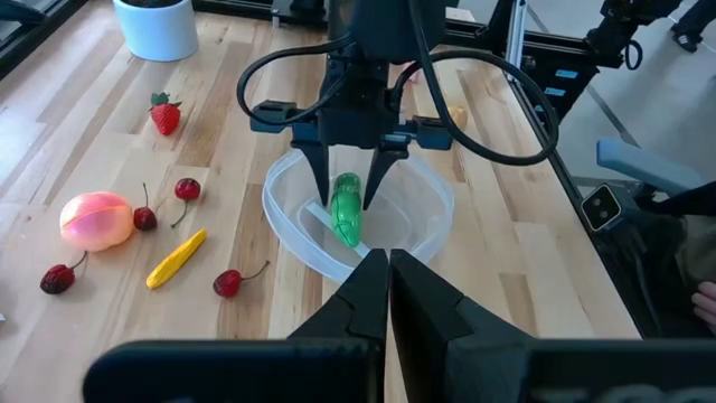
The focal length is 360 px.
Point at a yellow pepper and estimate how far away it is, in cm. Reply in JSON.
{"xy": [175, 261], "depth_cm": 32.5}
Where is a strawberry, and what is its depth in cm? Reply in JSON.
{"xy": [165, 111], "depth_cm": 42.1}
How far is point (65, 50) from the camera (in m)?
0.508
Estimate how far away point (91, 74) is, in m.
0.484
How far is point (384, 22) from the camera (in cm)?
21.7
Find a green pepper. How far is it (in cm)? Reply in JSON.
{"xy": [347, 211], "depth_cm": 34.3}
